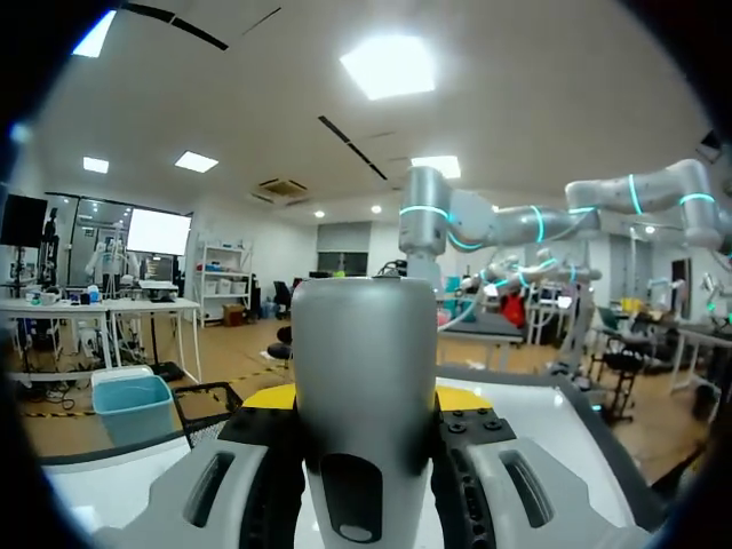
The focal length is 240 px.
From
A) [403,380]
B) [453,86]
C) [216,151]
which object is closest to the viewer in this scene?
[403,380]

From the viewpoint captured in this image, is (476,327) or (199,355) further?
(199,355)

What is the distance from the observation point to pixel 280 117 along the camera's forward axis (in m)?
1.937

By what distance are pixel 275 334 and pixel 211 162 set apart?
2.937 meters

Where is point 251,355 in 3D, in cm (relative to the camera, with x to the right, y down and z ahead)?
(-148.8, 88.3, 263.1)

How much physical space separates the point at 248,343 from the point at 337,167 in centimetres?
282.2

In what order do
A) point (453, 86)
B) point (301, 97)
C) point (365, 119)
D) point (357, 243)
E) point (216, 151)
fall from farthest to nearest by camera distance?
1. point (357, 243)
2. point (216, 151)
3. point (365, 119)
4. point (301, 97)
5. point (453, 86)

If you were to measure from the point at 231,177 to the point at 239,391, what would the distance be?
11.084ft

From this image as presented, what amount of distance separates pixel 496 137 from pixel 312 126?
2.004 meters

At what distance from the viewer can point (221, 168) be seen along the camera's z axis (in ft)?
9.595

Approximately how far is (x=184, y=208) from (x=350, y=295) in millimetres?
5825

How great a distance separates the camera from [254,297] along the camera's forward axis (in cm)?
472.8

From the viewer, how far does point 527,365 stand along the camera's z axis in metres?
2.543

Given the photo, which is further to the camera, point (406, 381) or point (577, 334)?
point (577, 334)

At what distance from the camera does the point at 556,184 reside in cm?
259.4

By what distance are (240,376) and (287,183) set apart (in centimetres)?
313.5

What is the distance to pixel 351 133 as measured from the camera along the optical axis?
91.33 inches

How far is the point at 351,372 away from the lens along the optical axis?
67 mm

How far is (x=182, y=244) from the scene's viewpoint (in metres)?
1.652

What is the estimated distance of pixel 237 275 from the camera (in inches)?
165.79

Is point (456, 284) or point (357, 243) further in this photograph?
point (357, 243)

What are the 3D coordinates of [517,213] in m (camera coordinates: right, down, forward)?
(0.354, -0.171, 0.496)

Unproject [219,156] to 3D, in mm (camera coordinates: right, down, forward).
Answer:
(-2136, -1782, 2543)
